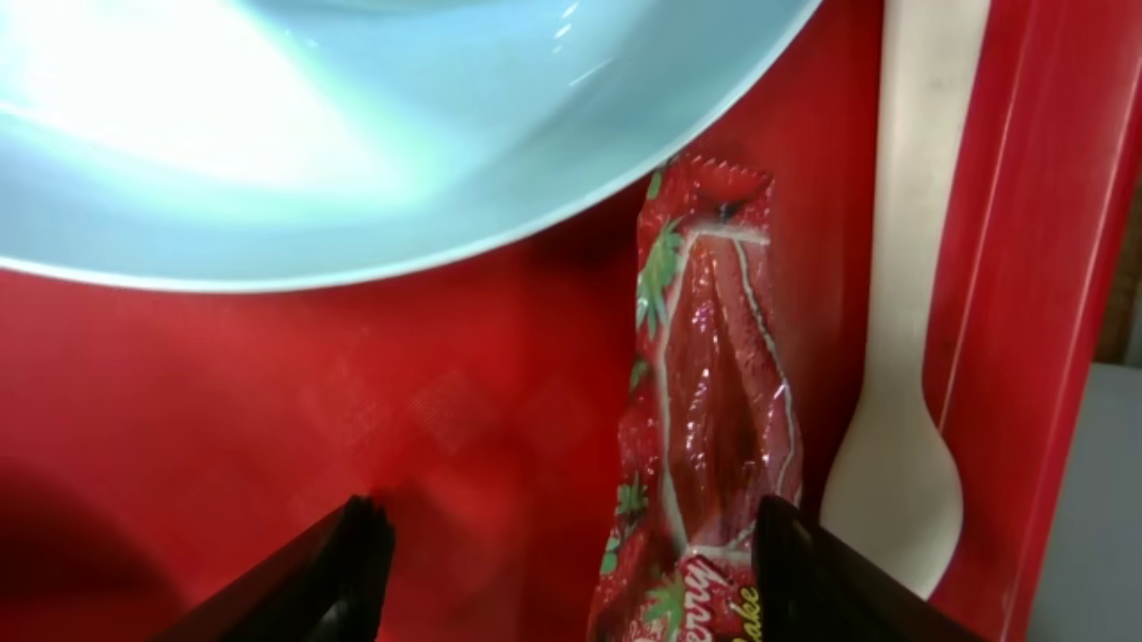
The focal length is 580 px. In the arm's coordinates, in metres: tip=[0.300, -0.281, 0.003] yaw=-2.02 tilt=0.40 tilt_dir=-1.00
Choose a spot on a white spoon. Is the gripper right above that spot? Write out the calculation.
White spoon: at (894, 500)
Spot straight below the gripper: (555, 503)
Error right in the picture ≈ 0.065 m
Error up in the picture ≈ -0.002 m
Picture right, in the arm's axes = (cos(yaw), sin(yaw)) = (cos(-2.02), sin(-2.02)) = (-0.434, -0.901)
Picture up, in the arm's axes = (-sin(yaw), cos(yaw)) = (0.901, -0.434)
Move = error right × picture right + error up × picture up = 0.065 × (-0.434, -0.901) + (-0.002) × (0.901, -0.434) = (-0.030, -0.058) m
Target = tip + move = (0.300, -0.281) + (-0.030, -0.058) = (0.270, -0.339) m
Length of the move = √((-0.030)² + (-0.058)²) = 0.065 m
Lined up (within 0.02 m)? 0.065 ≥ 0.02, so no
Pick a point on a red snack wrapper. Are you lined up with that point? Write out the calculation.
Red snack wrapper: at (707, 427)
Spot straight below the gripper: (555, 503)
Error right in the picture ≈ 0.025 m
Error up in the picture ≈ 0.015 m
Picture right, in the arm's axes = (cos(yaw), sin(yaw)) = (cos(-2.02), sin(-2.02)) = (-0.434, -0.901)
Picture up, in the arm's axes = (-sin(yaw), cos(yaw)) = (0.901, -0.434)
Move = error right × picture right + error up × picture up = 0.025 × (-0.434, -0.901) + 0.015 × (0.901, -0.434) = (0.003, -0.029) m
Target = tip + move = (0.300, -0.281) + (0.003, -0.029) = (0.303, -0.310) m
Length of the move = √(0.003² + (-0.029)²) = 0.029 m
Lined up (within 0.02 m)? 0.029 ≥ 0.02, so no
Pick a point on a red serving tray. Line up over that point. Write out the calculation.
Red serving tray: at (207, 411)
Spot straight below the gripper: (555, 503)
Error right in the picture ≈ -0.055 m
Error up in the picture ≈ 0.020 m
Picture right, in the arm's axes = (cos(yaw), sin(yaw)) = (cos(-2.02), sin(-2.02)) = (-0.434, -0.901)
Picture up, in the arm's axes = (-sin(yaw), cos(yaw)) = (0.901, -0.434)
Move = error right × picture right + error up × picture up = -0.055 × (-0.434, -0.901) + 0.020 × (0.901, -0.434) = (0.042, 0.041) m
Target = tip + move = (0.300, -0.281) + (0.042, 0.041) = (0.342, -0.240) m
Length of the move = √(0.042² + 0.041²) = 0.059 m
Lined up to begin with (within 0.02 m)? 0.059 ≥ 0.02, so no
